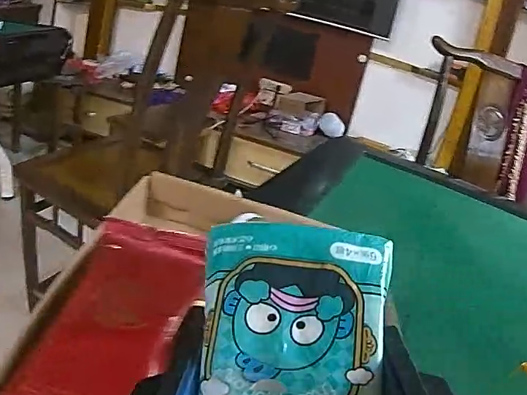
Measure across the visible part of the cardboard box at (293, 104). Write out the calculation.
Physical size ≈ 27.0 cm
Edge pixels: (274, 104), (325, 104)
Apparent size = 325 - 274 = 51 px
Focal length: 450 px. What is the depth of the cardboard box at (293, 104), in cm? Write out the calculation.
Distance = focal length · physical size / apparent size = 450 · 27.0 / 51 = 238.2 cm
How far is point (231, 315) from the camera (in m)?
0.106
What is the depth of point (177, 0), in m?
0.666
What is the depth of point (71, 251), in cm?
148.7
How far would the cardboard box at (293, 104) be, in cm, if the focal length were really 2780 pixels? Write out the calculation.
Distance = focal length · physical size / apparent size = 2780 · 27.0 / 51 = 1471.8 cm
